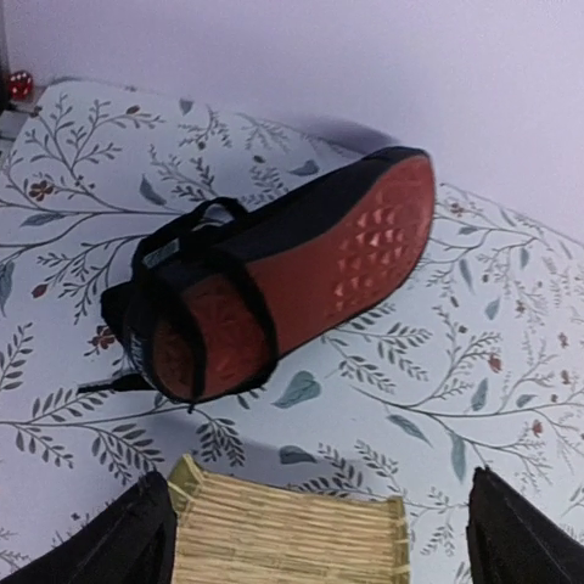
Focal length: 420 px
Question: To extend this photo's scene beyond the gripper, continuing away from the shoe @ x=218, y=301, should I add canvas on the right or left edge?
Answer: Right.

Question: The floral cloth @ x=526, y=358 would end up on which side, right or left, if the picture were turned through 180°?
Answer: Left.

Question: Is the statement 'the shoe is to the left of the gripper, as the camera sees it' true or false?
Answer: True.

